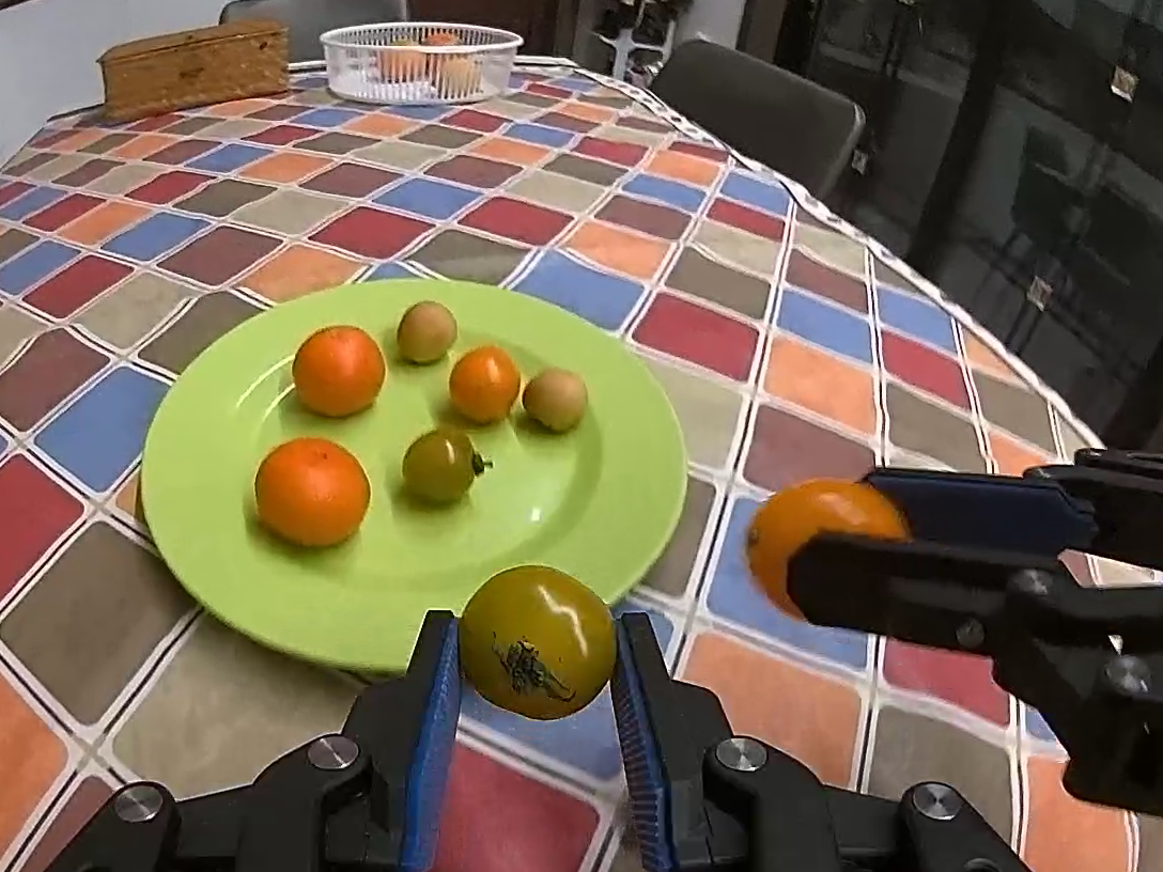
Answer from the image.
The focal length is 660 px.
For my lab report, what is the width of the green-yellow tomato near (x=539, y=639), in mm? 28 mm
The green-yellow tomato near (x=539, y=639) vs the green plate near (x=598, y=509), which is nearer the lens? The green-yellow tomato
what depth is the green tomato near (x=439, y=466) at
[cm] 23.9 cm
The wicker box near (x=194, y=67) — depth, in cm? 64.4 cm
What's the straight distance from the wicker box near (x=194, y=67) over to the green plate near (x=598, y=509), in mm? 802 mm
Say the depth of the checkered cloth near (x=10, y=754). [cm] 15.3 cm
